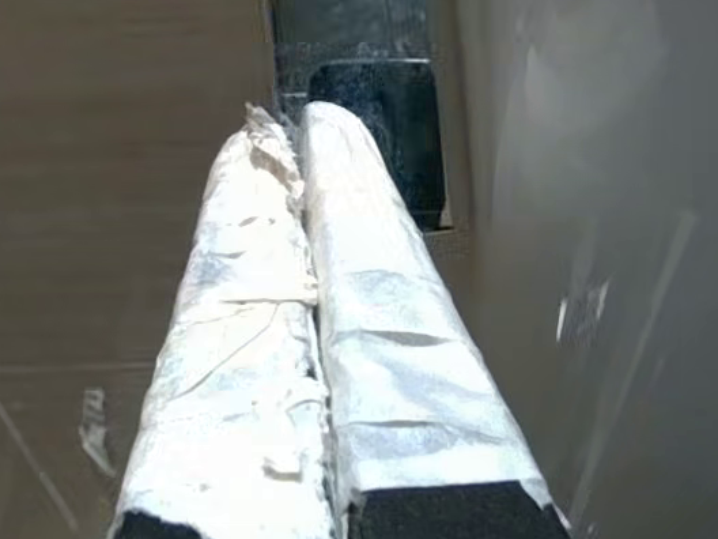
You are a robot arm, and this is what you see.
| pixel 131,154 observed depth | 51 cm |
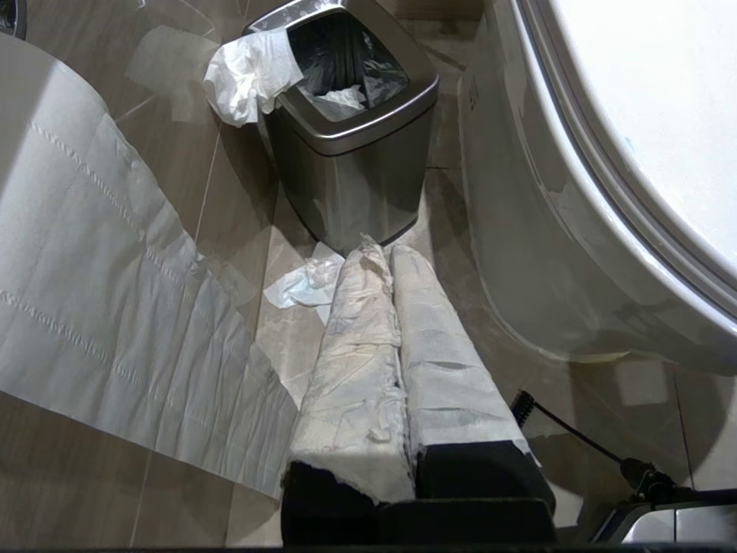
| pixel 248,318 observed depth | 70 cm |
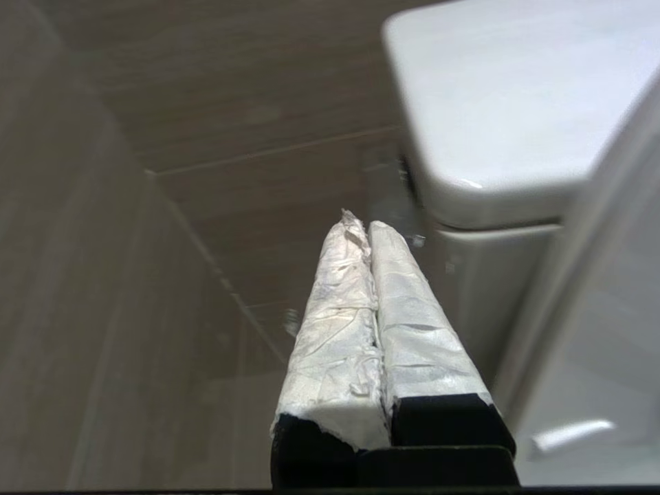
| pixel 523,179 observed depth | 20 cm |
